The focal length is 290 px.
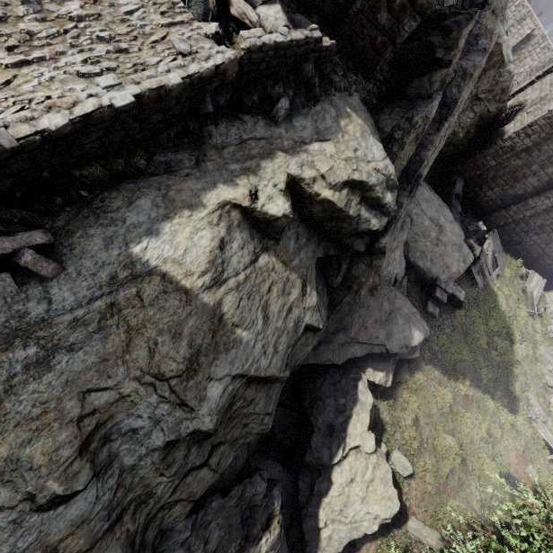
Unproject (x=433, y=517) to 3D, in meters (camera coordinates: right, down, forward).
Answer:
(6.39, 9.79, 11.48)

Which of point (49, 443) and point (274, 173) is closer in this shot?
point (49, 443)

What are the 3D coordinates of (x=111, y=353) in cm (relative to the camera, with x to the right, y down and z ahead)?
(-189, 89, 332)

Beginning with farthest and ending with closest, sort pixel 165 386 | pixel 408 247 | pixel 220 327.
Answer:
1. pixel 408 247
2. pixel 220 327
3. pixel 165 386

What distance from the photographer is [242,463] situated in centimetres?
556

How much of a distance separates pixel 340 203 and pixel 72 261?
15.3 feet

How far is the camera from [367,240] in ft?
27.7

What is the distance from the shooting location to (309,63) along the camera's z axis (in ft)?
18.3

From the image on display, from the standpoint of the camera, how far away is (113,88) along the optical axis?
3.29m

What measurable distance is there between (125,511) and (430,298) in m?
16.1

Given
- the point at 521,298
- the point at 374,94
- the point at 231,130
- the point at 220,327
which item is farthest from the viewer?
the point at 521,298

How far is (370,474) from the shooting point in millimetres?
8412

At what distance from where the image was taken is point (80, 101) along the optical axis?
3.09 meters

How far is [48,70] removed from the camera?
10.3ft

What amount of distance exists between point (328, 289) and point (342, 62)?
537cm

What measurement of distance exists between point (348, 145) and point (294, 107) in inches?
54.6

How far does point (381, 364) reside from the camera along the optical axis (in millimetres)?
11313

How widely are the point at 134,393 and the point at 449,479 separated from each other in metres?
15.1

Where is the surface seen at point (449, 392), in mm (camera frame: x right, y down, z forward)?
(8702, 5843, 14324)

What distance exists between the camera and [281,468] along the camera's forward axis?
327 inches

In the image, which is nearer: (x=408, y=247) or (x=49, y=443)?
(x=49, y=443)

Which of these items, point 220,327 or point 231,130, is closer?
point 220,327

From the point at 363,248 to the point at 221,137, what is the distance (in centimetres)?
498
